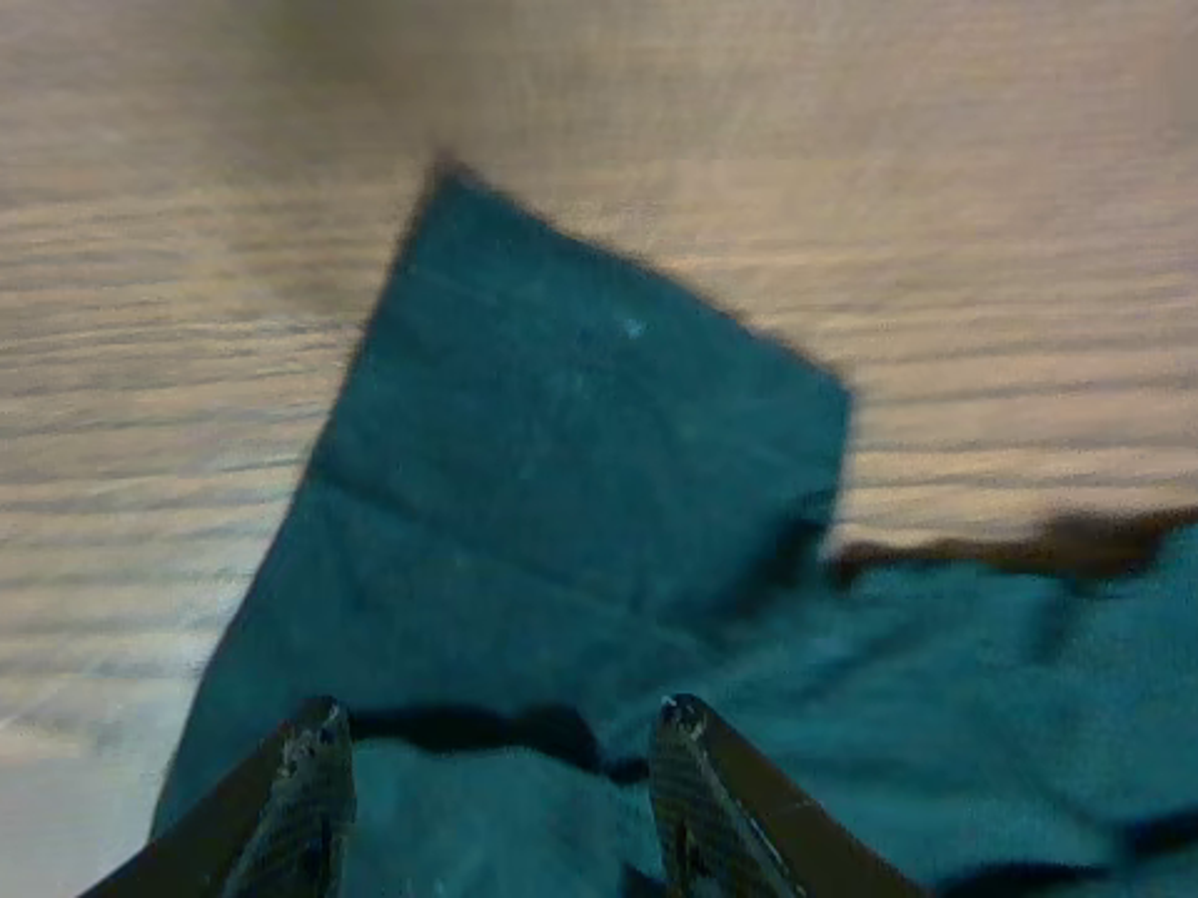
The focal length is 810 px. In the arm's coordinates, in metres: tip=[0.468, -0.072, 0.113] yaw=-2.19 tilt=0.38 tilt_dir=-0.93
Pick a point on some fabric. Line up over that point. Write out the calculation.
Fabric: at (542, 564)
Spot straight below the gripper: (442, 532)
Gap right in the image ≈ 0.027 m
Gap up in the image ≈ -0.009 m
Image right, in the arm's axes = (cos(yaw), sin(yaw)) = (cos(-2.19), sin(-2.19)) = (-0.580, -0.814)
Image up, in the arm's axes = (-sin(yaw), cos(yaw)) = (0.814, -0.580)
Move = gap right × image right + gap up × image up = 0.027 × (-0.580, -0.814) + (-0.009) × (0.814, -0.580) = (-0.023, -0.017) m
New position = tip + move = (0.468, -0.072) + (-0.023, -0.017) = (0.445, -0.089) m
Length of the move = √((-0.023)² + (-0.017)²) = 0.029 m
Already lined up (within 0.02 m)? 0.029 ≥ 0.02, so no
